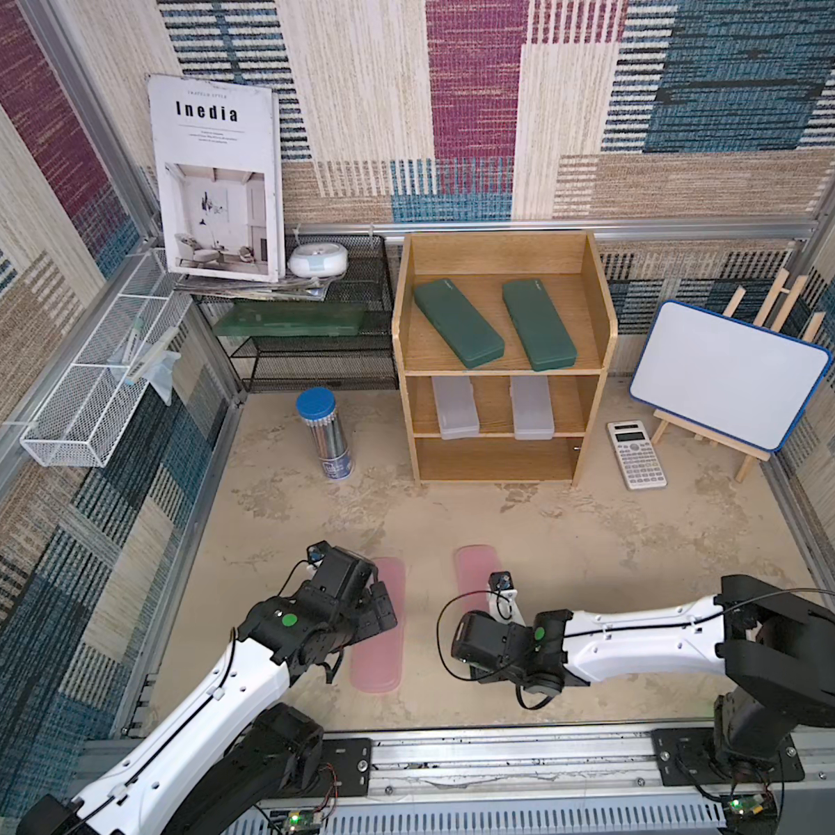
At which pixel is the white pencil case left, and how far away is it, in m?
(456, 408), 0.933 m
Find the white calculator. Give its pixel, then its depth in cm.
(637, 457), 107.6 cm
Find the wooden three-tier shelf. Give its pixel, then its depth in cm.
(494, 342), 81.8 cm
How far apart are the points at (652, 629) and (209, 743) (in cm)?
41.9
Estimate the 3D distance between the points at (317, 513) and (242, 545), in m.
0.14
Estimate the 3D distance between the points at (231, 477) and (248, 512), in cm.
11.0
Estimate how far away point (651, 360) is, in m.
1.03
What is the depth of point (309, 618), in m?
0.57
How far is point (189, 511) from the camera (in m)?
1.08
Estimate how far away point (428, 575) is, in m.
0.94
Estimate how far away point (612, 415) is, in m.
1.20
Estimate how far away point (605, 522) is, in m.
1.00
